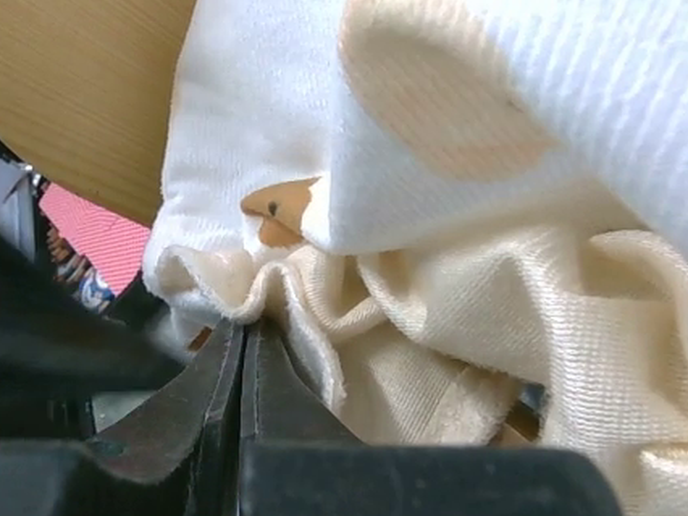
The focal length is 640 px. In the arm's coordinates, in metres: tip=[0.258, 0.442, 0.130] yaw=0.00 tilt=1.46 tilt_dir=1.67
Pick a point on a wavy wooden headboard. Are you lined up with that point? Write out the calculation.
Wavy wooden headboard: at (18, 13)
Going straight down, the gripper lands at: (250, 331)
Error right in the picture ≈ -0.026 m
Error up in the picture ≈ 0.079 m
Picture right, in the arm's axes = (cos(yaw), sin(yaw)) = (cos(0.00), sin(0.00)) = (1.000, 0.000)
Picture up, in the arm's axes = (-sin(yaw), cos(yaw)) = (0.000, 1.000)
Move = error right * picture right + error up * picture up = -0.026 * (1.000, 0.000) + 0.079 * (0.000, 1.000) = (-0.026, 0.079) m
Goal = tip + move = (0.258, 0.442) + (-0.026, 0.079) = (0.232, 0.521) m
Length of the move = sqrt((-0.026)^2 + 0.079^2) = 0.083 m
Lined up (within 0.02 m)? 0.083 >= 0.02, so no
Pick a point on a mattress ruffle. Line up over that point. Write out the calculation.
Mattress ruffle: at (293, 280)
Going straight down, the gripper lands at: (250, 331)
Error right in the picture ≈ 0.025 m
Error up in the picture ≈ -0.001 m
Picture right, in the arm's axes = (cos(yaw), sin(yaw)) = (cos(0.00), sin(0.00)) = (1.000, 0.000)
Picture up, in the arm's axes = (-sin(yaw), cos(yaw)) = (0.000, 1.000)
Move = error right * picture right + error up * picture up = 0.025 * (1.000, 0.000) + (-0.001) * (0.000, 1.000) = (0.025, -0.001) m
Goal = tip + move = (0.258, 0.442) + (0.025, -0.001) = (0.283, 0.441) m
Length of the move = sqrt(0.025^2 + (-0.001)^2) = 0.025 m
Already lined up (within 0.02 m)? 0.025 >= 0.02, so no
